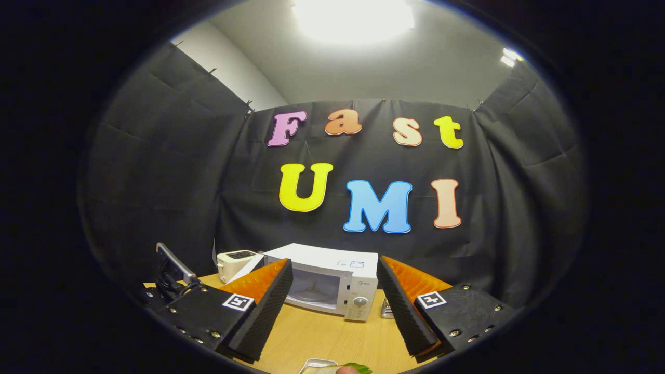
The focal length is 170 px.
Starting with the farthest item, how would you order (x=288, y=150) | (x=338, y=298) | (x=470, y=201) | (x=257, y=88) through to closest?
1. (x=257, y=88)
2. (x=288, y=150)
3. (x=470, y=201)
4. (x=338, y=298)

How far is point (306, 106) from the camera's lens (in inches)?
41.98

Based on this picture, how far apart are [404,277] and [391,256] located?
2.442 ft

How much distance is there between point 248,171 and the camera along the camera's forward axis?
3.305ft

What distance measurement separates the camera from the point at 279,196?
36.45 inches

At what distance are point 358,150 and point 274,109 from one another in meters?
0.79

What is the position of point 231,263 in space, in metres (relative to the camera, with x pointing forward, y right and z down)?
(0.523, -0.413, 0.335)

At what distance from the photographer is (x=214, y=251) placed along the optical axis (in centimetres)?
96.5

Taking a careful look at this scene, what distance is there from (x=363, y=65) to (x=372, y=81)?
35.2cm

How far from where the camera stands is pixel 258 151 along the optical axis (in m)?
1.03

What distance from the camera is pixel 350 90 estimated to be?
2.20 m

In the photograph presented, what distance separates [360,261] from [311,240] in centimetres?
35.9

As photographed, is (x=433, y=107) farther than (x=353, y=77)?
No

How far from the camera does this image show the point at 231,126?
1.00 m

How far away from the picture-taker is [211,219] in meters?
0.92

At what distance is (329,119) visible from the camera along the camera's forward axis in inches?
39.54

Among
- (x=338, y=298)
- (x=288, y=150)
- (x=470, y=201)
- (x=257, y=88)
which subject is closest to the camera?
(x=338, y=298)

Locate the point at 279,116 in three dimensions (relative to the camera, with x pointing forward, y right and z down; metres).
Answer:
(1.078, -0.405, -0.627)

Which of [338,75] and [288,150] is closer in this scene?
[288,150]

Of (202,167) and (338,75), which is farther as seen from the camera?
(338,75)

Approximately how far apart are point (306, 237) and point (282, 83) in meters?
2.65

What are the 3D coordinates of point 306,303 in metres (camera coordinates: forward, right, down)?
(0.454, -0.097, 0.447)

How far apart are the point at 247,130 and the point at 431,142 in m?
1.30
